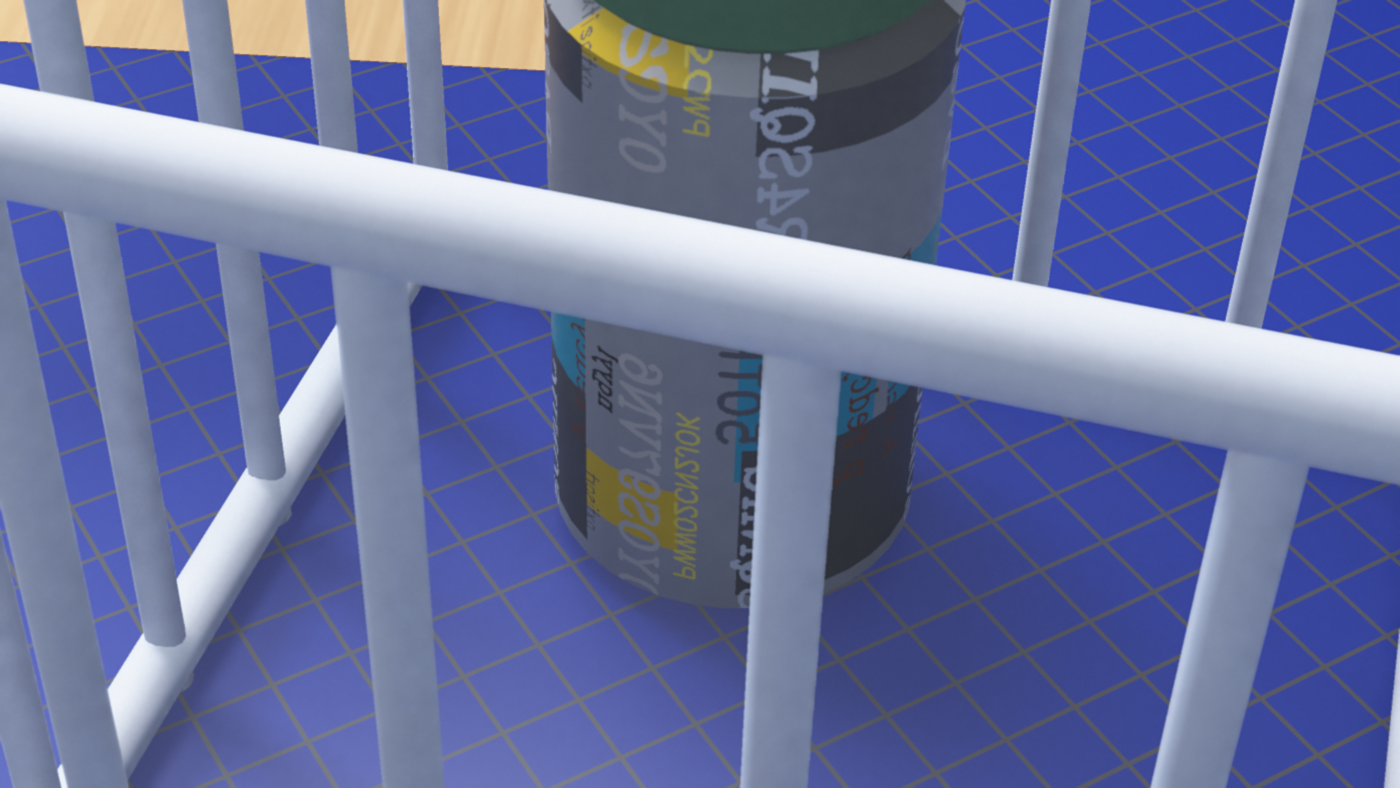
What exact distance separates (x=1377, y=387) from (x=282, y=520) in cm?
30.4

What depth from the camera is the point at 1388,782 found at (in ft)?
1.429

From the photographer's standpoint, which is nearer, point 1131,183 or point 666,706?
point 666,706

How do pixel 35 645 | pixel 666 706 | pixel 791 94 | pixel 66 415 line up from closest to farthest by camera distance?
pixel 35 645 → pixel 791 94 → pixel 666 706 → pixel 66 415

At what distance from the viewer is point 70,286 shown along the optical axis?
0.546 m

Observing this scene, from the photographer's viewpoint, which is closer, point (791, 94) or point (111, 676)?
point (791, 94)

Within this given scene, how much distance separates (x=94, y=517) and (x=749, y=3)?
0.191 m

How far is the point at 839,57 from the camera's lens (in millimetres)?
392

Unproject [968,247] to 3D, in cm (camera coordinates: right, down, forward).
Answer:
(6.2, -3.4, 56.4)

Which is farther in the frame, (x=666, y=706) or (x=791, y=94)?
(x=666, y=706)

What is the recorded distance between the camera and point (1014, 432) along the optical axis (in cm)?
51.7

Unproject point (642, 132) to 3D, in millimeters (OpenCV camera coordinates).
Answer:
(-9, -43, 400)

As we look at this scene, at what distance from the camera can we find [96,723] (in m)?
0.308

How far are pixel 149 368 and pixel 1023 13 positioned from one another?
0.252 metres

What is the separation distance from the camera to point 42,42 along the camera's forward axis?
14.18 inches

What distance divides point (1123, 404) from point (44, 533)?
13.2cm

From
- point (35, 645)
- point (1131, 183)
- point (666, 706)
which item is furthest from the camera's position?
point (1131, 183)

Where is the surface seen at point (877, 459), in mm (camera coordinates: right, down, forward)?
(33, 12, 457)

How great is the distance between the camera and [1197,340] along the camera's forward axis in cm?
22.2

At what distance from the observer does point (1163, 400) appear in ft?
0.727

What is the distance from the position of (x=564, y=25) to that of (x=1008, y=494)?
0.508 feet

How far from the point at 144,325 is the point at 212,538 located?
84 mm

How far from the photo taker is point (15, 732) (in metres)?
0.396
